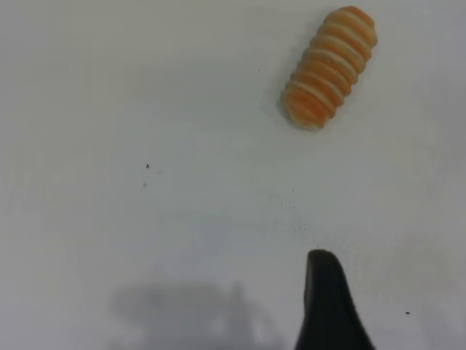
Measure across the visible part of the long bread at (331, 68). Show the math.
Physical span: about 6.5 cm
Endpoints: (303, 52), (355, 83)
Span in pixels = sqrt((355 - 303)^2 + (83 - 52)^2) = 61 px
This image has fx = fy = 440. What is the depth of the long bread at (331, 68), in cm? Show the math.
Distance = focal length * physical span / span in pixels = 440 * 6.5 / 61 = 46.9 cm
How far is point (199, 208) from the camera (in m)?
0.461
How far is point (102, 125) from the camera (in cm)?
47.6
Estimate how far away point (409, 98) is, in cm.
51.2
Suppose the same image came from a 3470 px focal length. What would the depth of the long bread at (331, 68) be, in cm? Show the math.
Distance = focal length * physical span / span in pixels = 3470 * 6.5 / 61 = 369.8 cm
